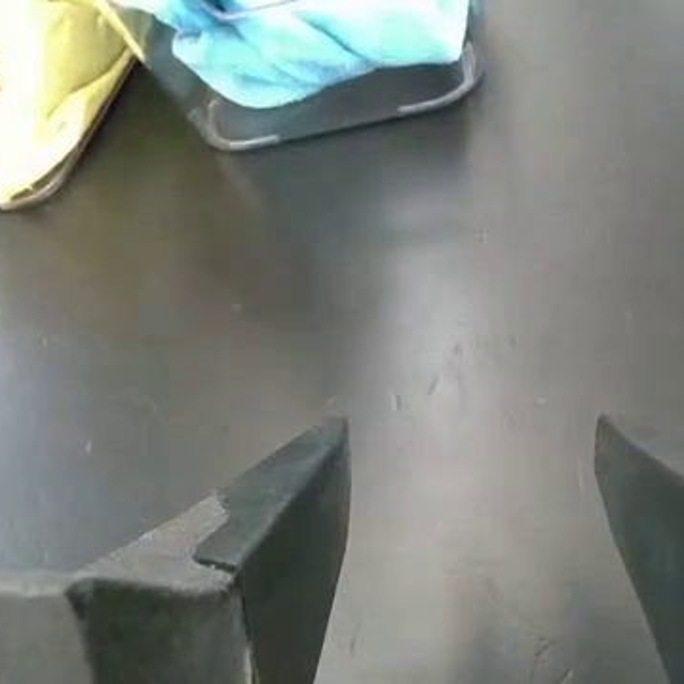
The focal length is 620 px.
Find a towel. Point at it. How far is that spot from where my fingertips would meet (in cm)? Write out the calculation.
Where the fingertips would meet: at (474, 456), depth: about 11.0 cm
Towel: at (270, 56), depth: about 27.6 cm
Forward = object depth - fingertip depth = 27.6 - 11.0 = 16.6 cm
Right of the fingertips: about -7.6 cm
Down from the fingertips: about -15.1 cm
Total distance = sqrt(forward^2 + right^2 + down^2) = sqrt(16.6^2 + (-7.6)^2 + (-15.1)^2) = 23.7 cm
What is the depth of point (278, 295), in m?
0.257
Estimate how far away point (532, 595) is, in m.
0.182
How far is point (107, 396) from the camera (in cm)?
24.9
